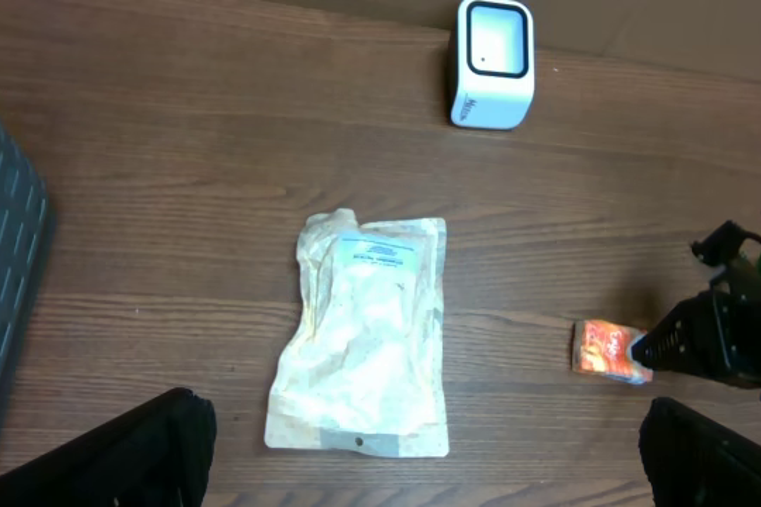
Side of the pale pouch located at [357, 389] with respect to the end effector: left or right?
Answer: For the pale pouch located at [357, 389], it's left.
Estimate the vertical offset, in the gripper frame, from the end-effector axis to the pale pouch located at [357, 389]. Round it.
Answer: It's 20 centimetres down in the gripper's frame.
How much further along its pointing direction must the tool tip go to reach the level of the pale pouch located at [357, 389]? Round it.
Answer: 23 centimetres more.
